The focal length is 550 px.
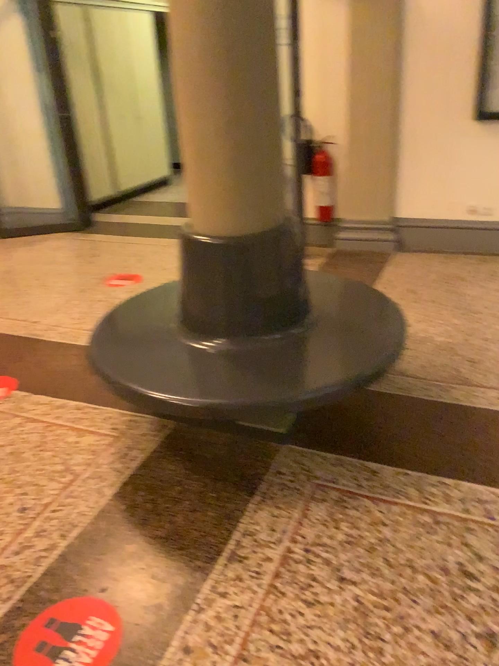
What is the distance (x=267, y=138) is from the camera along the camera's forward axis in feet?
6.39

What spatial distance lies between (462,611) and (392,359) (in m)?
0.85

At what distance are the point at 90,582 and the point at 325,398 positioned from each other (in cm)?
95

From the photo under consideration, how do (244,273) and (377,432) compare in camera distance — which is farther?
(377,432)

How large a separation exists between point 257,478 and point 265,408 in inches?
17.2

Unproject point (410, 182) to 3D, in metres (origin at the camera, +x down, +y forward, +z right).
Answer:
(-1.14, 4.41, 1.30)

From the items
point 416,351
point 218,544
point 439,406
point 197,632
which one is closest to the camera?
point 197,632

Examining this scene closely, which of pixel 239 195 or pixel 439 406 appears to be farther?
pixel 439 406

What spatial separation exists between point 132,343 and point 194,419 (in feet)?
1.83

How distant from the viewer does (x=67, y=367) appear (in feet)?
10.2

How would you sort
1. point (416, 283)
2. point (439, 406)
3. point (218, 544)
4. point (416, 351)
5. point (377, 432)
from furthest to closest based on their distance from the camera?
point (416, 283) > point (416, 351) > point (439, 406) > point (377, 432) > point (218, 544)

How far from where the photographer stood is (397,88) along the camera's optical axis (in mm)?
4148

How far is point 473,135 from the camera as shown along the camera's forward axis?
412cm

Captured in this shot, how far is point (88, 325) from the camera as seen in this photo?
3.62 metres

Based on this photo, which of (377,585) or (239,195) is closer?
(377,585)

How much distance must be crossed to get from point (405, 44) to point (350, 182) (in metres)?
1.07

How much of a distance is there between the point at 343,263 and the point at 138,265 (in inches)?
66.9

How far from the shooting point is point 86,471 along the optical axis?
2.24 m

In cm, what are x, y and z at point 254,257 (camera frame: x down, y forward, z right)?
(-25, 206, 2)

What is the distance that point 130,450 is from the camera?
7.73 ft

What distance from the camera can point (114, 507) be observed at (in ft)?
6.69

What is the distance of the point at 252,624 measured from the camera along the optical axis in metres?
1.57

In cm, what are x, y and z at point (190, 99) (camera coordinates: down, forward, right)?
(-82, 201, -21)
